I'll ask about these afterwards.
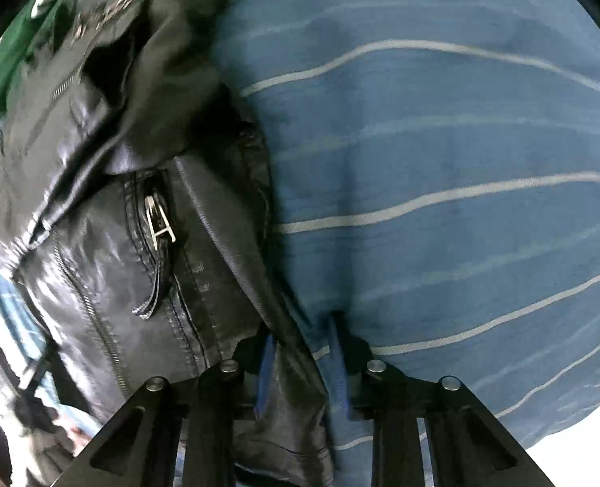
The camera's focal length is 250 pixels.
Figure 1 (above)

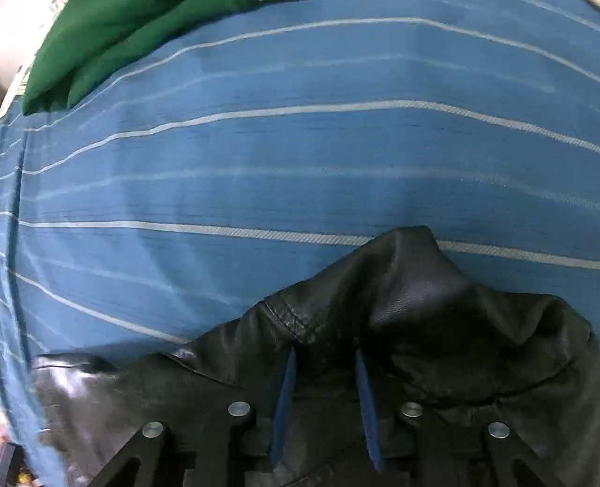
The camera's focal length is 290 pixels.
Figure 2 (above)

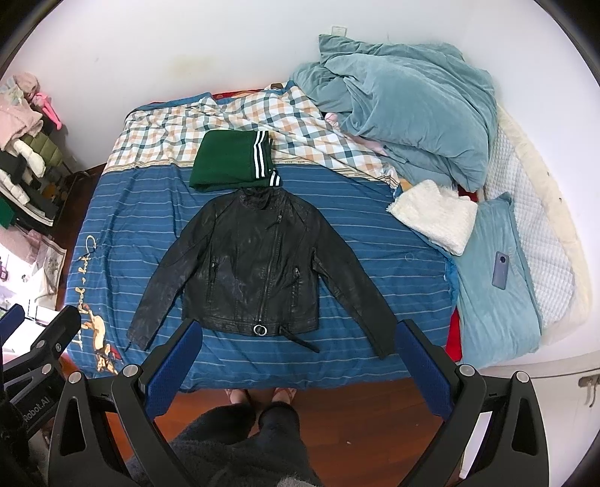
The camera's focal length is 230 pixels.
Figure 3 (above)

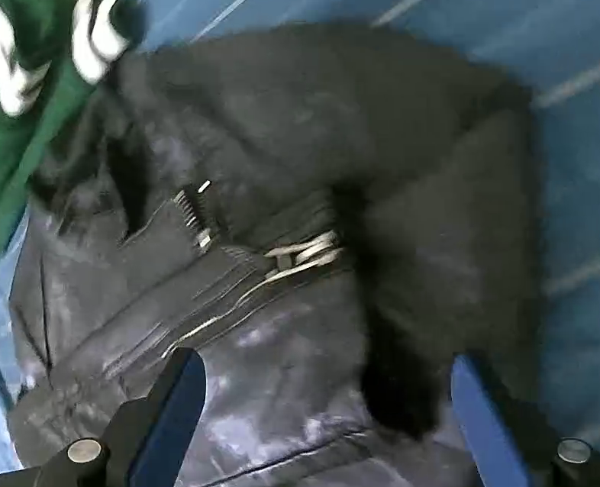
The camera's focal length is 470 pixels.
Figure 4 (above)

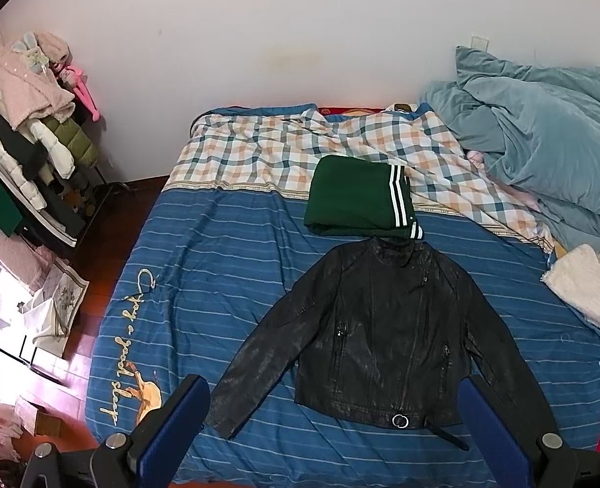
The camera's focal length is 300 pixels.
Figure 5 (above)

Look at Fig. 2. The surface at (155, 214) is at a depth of 6.4 in.
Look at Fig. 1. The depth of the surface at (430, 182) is 3.8 in.
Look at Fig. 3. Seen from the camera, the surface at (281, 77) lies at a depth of 38.5 in.
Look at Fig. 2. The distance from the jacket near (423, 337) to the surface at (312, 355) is 1.8 in.
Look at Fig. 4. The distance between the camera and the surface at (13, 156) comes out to 12.2 in.
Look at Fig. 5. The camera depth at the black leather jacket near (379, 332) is 25.0 in.
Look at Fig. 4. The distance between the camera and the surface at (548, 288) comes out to 6.7 in.
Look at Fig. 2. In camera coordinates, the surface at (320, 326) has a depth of 4.2 in.
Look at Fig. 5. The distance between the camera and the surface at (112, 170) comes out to 69.4 in.
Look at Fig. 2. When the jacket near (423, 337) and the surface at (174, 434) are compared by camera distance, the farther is the jacket near (423, 337).
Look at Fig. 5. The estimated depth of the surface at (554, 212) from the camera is 28.0 in.
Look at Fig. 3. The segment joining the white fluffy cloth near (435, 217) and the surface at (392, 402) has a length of 38.2 in.
